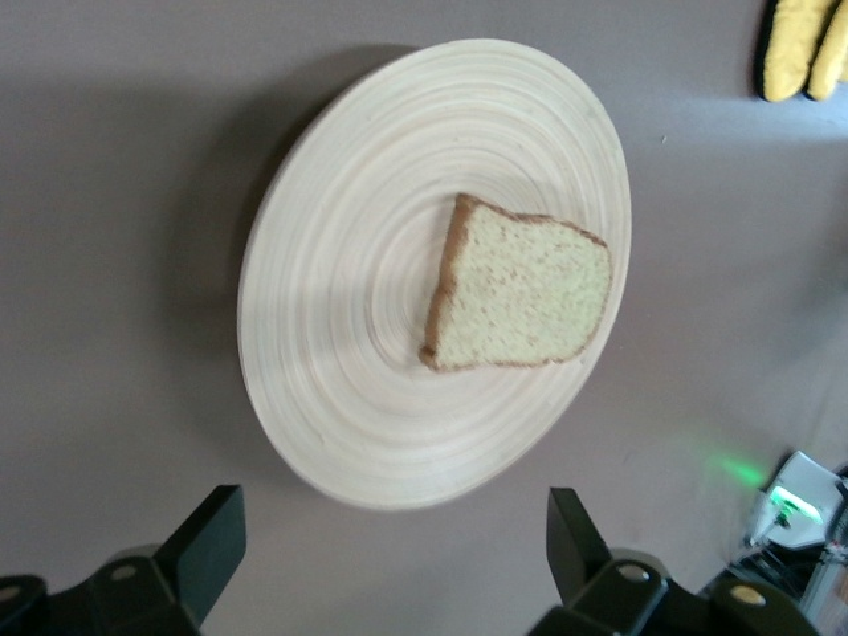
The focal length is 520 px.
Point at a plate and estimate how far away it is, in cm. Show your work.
Location: (484, 118)
Edge pixels: (323, 492), (543, 53)
Size in the image = √((543 - 323)² + (492 - 53)²) = 491 px
Physical size ≈ 29.4 cm
Depth = focal length × physical size / size in the image = 520 × 29.4 / 491 = 31.1 cm
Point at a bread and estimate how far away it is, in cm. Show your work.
Location: (525, 278)
Edge pixels: (503, 365), (540, 215)
Size in the image = √((540 - 503)² + (365 - 215)²) = 154 px
Physical size ≈ 11.1 cm
Depth = focal length × physical size / size in the image = 520 × 11.1 / 154 = 37.5 cm
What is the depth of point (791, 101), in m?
0.576
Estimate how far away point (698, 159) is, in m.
0.506
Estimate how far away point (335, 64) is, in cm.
27.6
